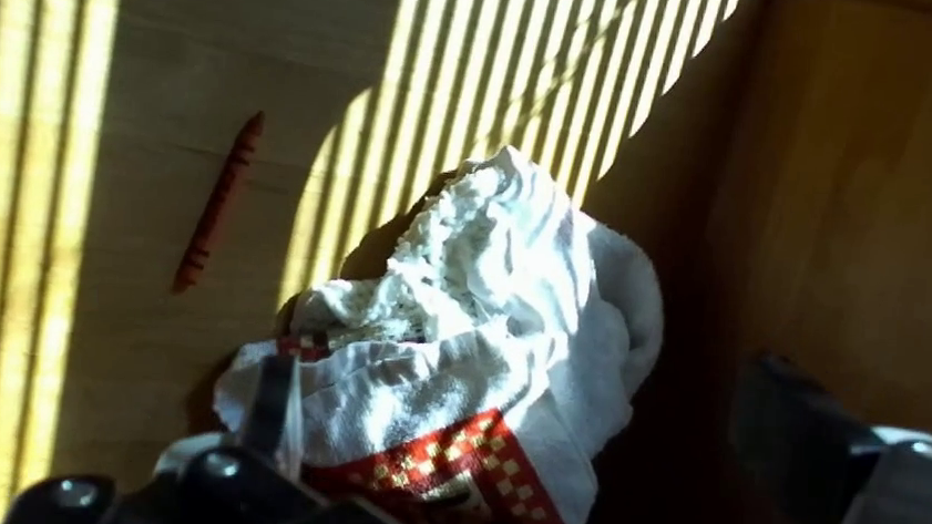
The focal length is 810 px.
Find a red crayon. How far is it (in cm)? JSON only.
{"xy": [217, 199], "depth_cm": 37.1}
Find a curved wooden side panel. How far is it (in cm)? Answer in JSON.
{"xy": [919, 176], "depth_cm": 41.1}
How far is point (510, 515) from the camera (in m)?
0.391
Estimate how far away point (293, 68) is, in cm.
37.4
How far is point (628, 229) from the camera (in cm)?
48.9
